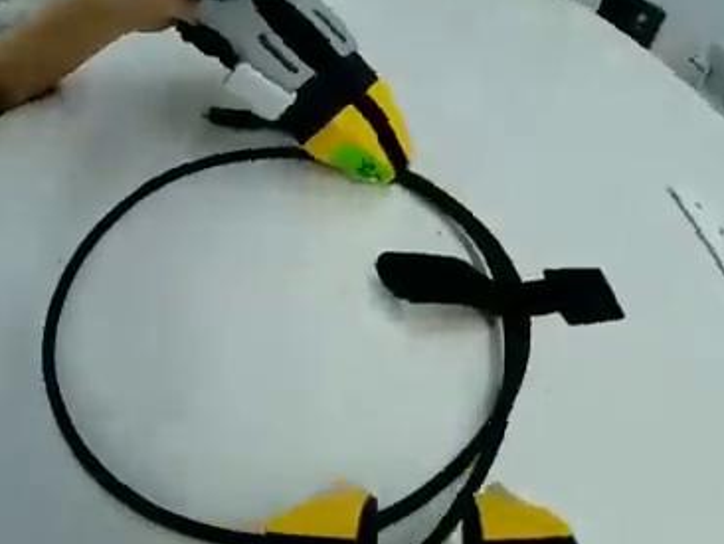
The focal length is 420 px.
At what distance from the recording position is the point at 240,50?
0.165 metres

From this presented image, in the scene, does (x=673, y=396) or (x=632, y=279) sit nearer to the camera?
(x=673, y=396)

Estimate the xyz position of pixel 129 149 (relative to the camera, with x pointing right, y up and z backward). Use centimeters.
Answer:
(-13.7, 7.2, -20.9)

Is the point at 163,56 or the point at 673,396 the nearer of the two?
the point at 673,396

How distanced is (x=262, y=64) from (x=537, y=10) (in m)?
0.767

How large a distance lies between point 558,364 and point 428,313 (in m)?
0.064

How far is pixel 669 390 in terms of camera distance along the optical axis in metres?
0.168

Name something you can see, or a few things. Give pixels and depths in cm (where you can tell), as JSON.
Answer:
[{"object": "white desk", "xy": [608, 145], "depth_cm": 32.0}, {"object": "black cable", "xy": [68, 277]}]

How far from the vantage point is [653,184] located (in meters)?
0.298

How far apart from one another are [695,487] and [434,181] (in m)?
0.220

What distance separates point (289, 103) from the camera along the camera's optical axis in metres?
0.181

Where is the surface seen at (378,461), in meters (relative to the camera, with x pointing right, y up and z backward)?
(0.004, -0.065, -0.132)

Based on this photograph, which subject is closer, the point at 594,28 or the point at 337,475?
the point at 337,475

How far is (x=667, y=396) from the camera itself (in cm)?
16.6

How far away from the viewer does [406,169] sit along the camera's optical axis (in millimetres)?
225

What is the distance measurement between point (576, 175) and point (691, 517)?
24.0 cm

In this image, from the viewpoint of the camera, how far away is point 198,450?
124mm

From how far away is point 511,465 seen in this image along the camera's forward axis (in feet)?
0.449
